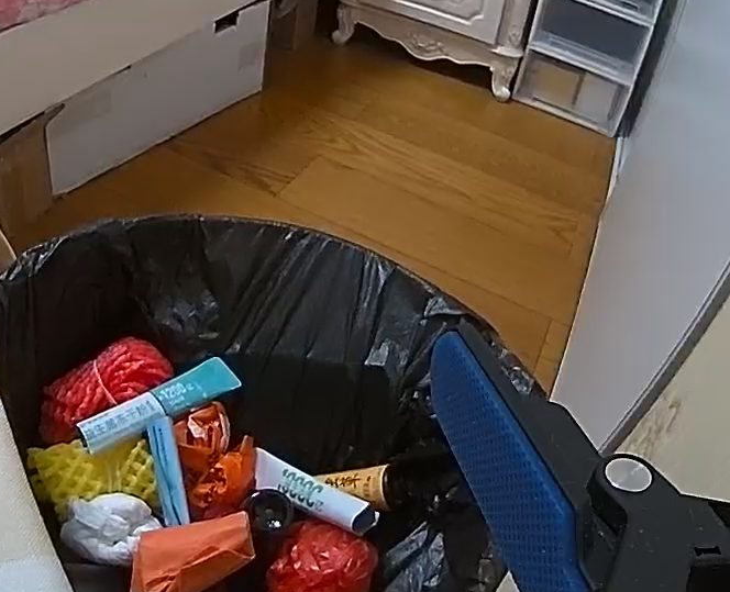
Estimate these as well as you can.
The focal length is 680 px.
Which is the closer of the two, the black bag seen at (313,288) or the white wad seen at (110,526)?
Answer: The white wad.
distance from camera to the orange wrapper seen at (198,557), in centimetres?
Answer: 27 centimetres.
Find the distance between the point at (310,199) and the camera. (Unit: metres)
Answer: 1.31 metres.
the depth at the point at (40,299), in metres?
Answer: 0.32 metres.
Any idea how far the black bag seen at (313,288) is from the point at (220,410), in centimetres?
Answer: 8 centimetres.
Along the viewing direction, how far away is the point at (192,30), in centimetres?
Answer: 123 centimetres.
